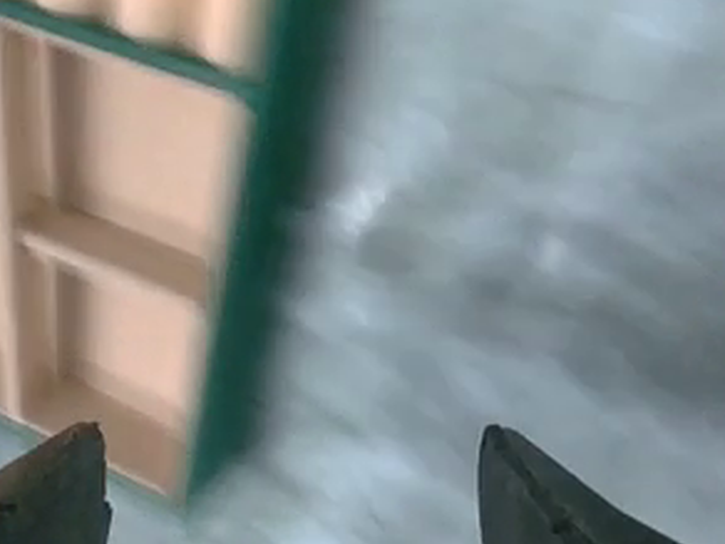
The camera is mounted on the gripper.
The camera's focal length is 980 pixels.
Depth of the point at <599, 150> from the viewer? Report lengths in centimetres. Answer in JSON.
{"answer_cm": 15.6}
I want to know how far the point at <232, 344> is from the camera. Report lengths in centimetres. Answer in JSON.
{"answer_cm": 18.4}
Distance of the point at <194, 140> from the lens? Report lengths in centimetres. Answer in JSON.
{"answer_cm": 17.8}
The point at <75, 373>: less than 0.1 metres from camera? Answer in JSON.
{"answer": false}
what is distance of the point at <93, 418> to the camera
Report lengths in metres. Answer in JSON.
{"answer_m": 0.207}
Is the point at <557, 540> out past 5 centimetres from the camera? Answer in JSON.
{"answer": true}
